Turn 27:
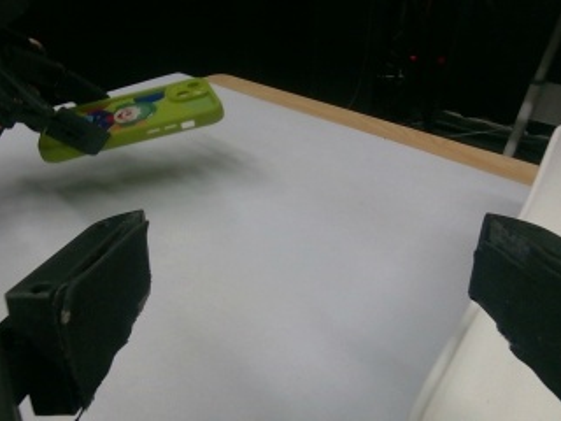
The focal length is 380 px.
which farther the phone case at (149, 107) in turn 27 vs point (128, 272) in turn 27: the phone case at (149, 107) in turn 27
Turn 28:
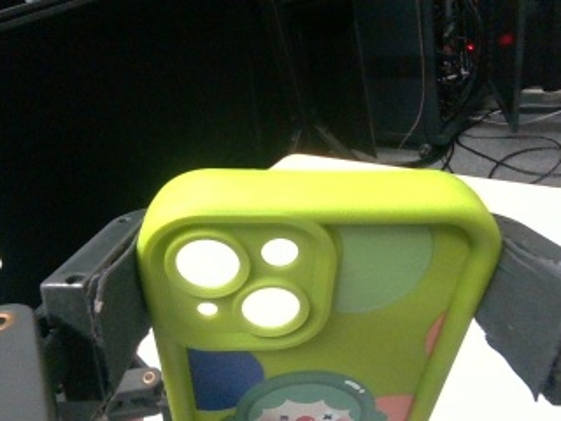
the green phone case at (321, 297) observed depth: 0.081 m
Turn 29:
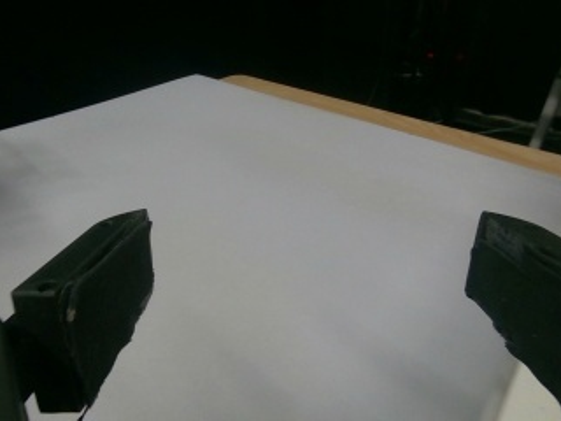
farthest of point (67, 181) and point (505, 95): point (505, 95)
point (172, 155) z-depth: 0.413 m
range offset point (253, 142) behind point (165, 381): 0.234 m
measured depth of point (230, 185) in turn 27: 0.369 m
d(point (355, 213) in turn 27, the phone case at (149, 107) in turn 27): 0.203 m
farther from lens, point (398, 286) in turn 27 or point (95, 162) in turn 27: point (95, 162) in turn 27
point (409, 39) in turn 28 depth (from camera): 1.342 m
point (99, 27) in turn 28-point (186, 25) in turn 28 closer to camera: point (99, 27) in turn 28
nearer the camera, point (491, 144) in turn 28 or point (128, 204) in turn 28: point (128, 204) in turn 28
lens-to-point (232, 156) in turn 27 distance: 0.415 m
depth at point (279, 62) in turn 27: 1.529 m
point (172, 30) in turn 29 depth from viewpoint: 1.257 m
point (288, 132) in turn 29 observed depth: 0.456 m
